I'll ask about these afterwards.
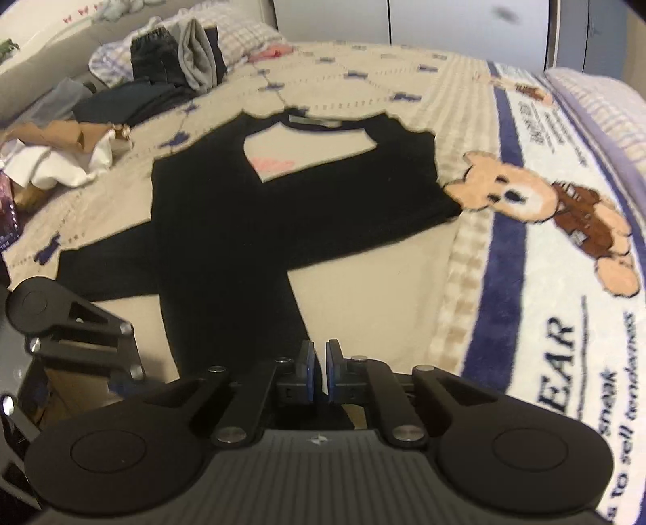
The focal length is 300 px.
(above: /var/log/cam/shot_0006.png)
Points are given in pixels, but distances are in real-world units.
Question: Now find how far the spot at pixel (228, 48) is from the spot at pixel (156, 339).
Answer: Roughly 40.3 inches.

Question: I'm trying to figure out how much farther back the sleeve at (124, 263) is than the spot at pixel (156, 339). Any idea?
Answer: About 2.0 inches.

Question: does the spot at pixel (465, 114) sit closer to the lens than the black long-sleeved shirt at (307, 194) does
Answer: no

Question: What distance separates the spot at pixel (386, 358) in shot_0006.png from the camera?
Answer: The camera is 6.7 inches from the spot at pixel (386, 358) in shot_0006.png.

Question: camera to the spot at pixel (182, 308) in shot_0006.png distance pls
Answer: 7.8 inches.

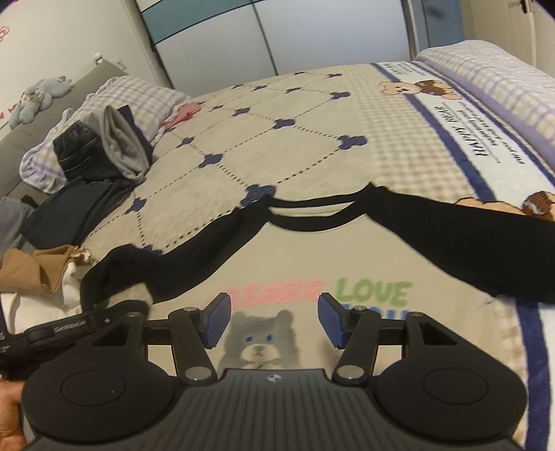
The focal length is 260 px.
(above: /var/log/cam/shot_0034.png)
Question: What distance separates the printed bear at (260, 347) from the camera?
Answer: I'd estimate 9.2 inches.

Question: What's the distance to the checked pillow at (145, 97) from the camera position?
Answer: 32.3 inches or so.

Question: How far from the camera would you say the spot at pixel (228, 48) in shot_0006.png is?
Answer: About 30.6 inches.

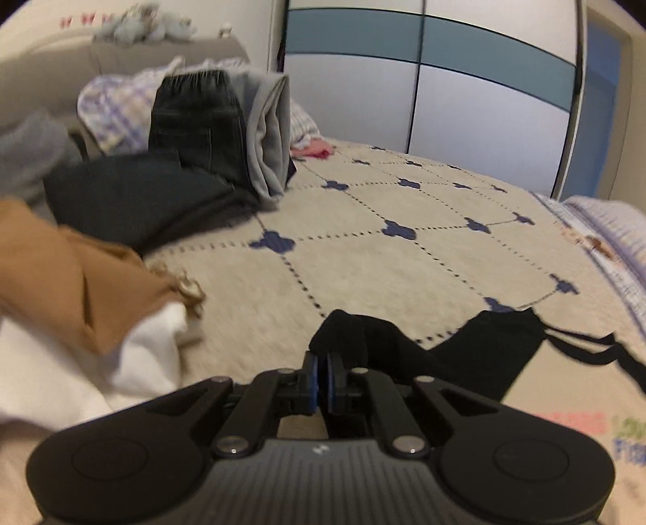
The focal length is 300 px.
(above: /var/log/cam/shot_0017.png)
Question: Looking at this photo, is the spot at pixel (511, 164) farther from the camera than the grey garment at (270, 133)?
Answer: yes

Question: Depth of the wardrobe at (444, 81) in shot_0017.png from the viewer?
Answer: Close to 45.9 inches.

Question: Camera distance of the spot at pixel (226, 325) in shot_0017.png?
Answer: 10.5 inches.

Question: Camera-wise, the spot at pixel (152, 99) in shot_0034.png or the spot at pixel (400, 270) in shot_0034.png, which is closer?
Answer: It's the spot at pixel (400, 270) in shot_0034.png.

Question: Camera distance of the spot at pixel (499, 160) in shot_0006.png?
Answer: 11.6 inches, roughly.

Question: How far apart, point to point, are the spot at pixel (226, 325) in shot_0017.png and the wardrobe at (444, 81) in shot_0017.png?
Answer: Estimated: 61.3 inches.

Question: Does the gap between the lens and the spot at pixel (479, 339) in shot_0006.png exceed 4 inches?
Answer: yes

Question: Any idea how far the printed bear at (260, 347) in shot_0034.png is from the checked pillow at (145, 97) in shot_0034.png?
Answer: The distance is about 39.7 inches.

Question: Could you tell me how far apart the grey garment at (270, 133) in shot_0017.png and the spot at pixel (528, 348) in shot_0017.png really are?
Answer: About 18.8 inches.

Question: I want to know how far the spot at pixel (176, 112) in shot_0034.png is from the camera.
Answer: Somewhere near 35.8 inches.

